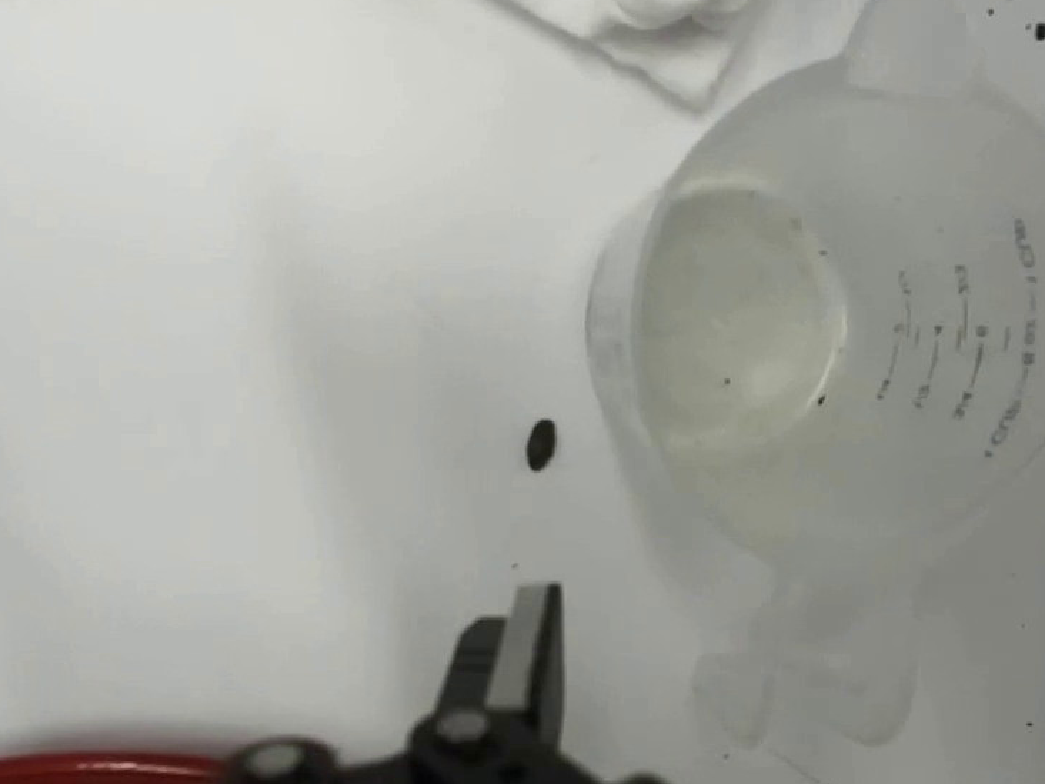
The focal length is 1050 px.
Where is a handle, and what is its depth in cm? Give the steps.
Location: (910, 56)
Opposite edges: (848, 43), (974, 43)
Apparent span = 974 - 848 = 126 px
True span ≈ 3.1 cm
Depth = focal length · true span / apparent span = 1050 · 3.1 / 126 = 25.8 cm
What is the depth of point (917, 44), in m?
0.25
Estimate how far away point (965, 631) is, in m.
0.28
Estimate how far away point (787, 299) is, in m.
0.25
